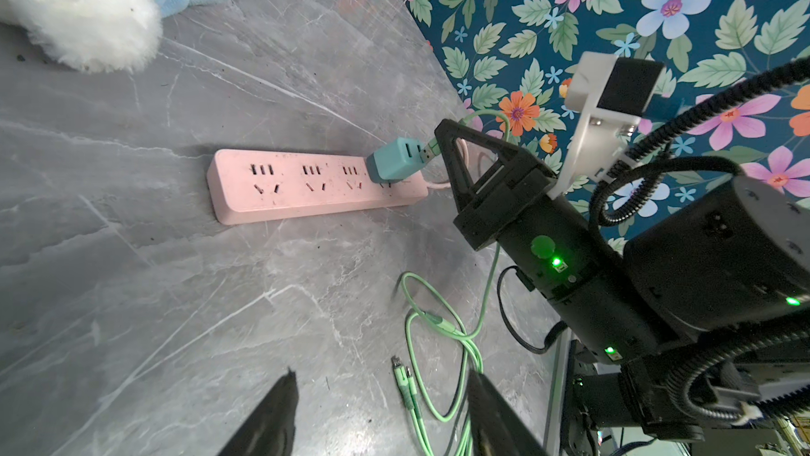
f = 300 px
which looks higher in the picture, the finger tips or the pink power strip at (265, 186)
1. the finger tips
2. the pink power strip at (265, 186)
2
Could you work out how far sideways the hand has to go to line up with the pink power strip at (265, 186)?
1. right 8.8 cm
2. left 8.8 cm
2
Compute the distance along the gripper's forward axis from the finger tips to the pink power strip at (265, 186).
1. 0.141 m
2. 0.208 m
1
